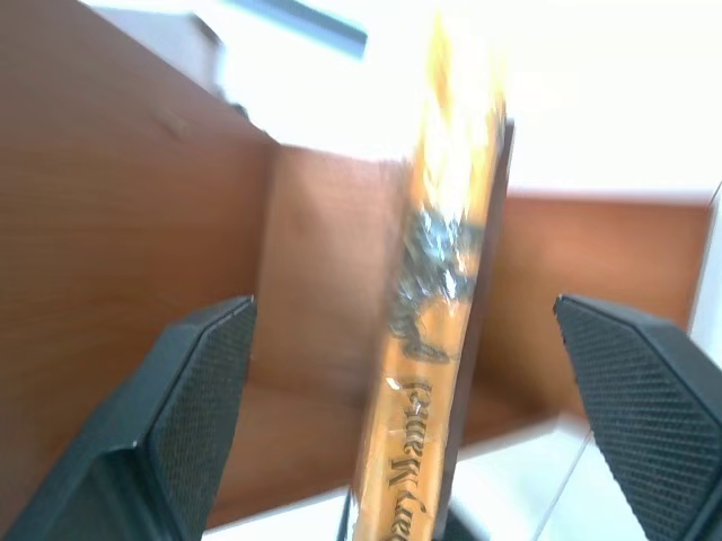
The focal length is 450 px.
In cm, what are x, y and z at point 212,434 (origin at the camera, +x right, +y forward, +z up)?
(-2.5, 7.7, -2.8)

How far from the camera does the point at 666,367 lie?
68mm

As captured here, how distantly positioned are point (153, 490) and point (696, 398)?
0.076 m

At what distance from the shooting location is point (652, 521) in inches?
2.79

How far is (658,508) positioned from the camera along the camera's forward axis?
0.070m

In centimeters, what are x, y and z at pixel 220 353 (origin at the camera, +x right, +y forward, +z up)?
(-2.6, 8.1, -1.4)

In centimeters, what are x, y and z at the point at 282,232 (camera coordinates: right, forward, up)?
(-5.6, 32.3, 3.0)

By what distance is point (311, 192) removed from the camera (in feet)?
1.057

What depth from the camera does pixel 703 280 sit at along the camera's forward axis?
25.0 centimetres

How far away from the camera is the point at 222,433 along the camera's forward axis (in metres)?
0.082

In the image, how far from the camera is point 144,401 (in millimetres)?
62

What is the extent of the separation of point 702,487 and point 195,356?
7.6cm

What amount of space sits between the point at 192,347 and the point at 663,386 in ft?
0.244

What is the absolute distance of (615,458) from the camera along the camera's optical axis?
0.082 m

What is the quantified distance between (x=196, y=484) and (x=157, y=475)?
0.013 m

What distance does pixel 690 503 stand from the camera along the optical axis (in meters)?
0.063
